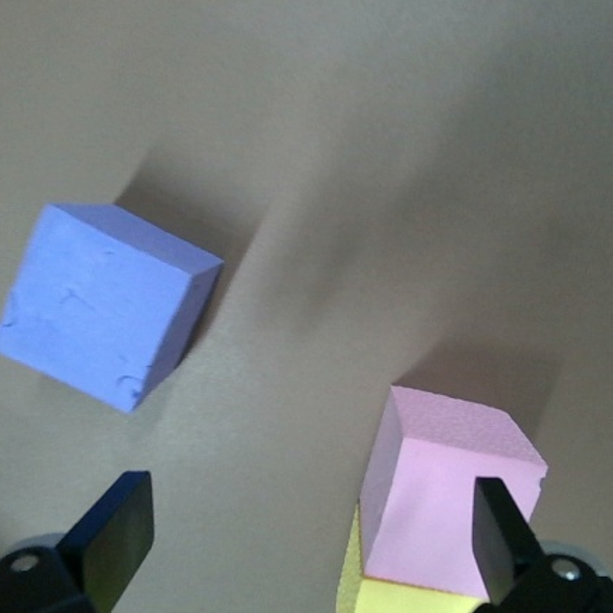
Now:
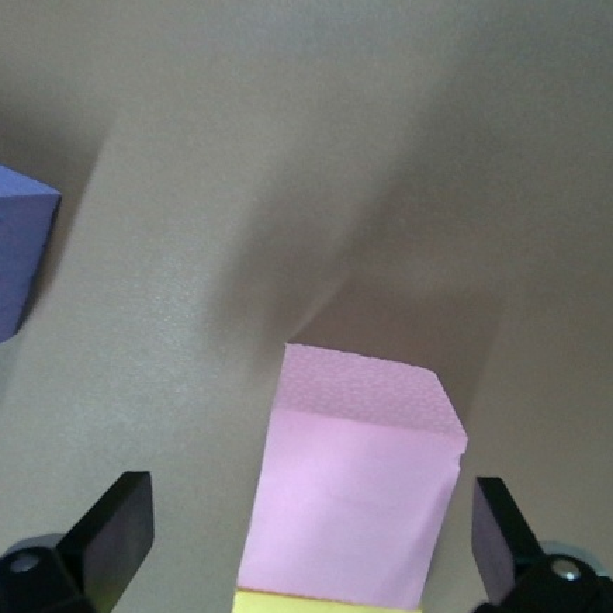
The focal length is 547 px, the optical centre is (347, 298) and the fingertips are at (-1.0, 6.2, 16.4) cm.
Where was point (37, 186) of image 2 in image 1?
[212, 257]
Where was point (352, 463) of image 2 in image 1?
[461, 482]
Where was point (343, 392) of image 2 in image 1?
[449, 427]
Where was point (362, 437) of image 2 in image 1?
[469, 462]
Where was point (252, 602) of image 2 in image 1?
[373, 588]
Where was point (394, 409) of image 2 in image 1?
[489, 441]
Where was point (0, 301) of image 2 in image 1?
[178, 345]
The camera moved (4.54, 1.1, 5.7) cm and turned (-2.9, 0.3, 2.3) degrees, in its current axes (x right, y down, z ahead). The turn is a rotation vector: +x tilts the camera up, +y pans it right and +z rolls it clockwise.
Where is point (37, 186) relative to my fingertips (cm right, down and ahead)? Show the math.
Same point in image 1: (212, 257)
Lens distortion: small
Without the rotation = (212, 257) rotated by (2.9, -0.3, -2.3) degrees = (206, 235)
Disparity in x = 206 - 37 = 169 px
Pixels from centre = 206 - 347 = -141 px
Depth = (focal length * move right - pixels from centre * move ahead) / disparity = (547 * 4.54 - (-141) * 5.7) / 169 = (2483.38 - (-803.7)) / 169 = 3287.08 / 169 = 19.5 cm
Right of the camera = (x - centre x) * depth / focal length = (37 - 347) * 19.5 / 547 = -11.1 cm
Down from the camera = (y - centre y) * depth / focal length = (186 - 298) * 19.5 / 547 = -4.0 cm
From the fingertips = (right, down, depth) - fingertips = (-11.1, -4.0, 19.5) - (-1.0, 6.2, 16.4) = (-10.1, -10.2, 3.1) cm
If I closed now, would that point be between the fingertips? no
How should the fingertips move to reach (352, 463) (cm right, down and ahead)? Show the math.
Same point in image 1: (461, 482)
Lens distortion: small
Without the rotation = (461, 482) rotated by (2.9, -0.3, -2.3) degrees = (463, 447)
Disparity in x = 463 - 352 = 111 px
Pixels from centre = 463 - 347 = 116 px
Depth = (focal length * move right - pixels from centre * move ahead) / disparity = (547 * 4.54 - 116 * 5.7) / 111 = (2483.38 - 661.2) / 111 = 1822.18 / 111 = 16.4 cm
Right of the camera = (x - centre x) * depth / focal length = (352 - 347) * 16.4 / 547 = 0.1 cm
Down from the camera = (y - centre y) * depth / focal length = (463 - 298) * 16.4 / 547 = 4.9 cm
From the fingertips = (right, down, depth) - fingertips = (0.1, 4.9, 16.4) - (-1.0, 6.2, 16.4) = (1.1, -1.3, 0.0) cm
If I closed now, would that point be between the fingertips? maybe
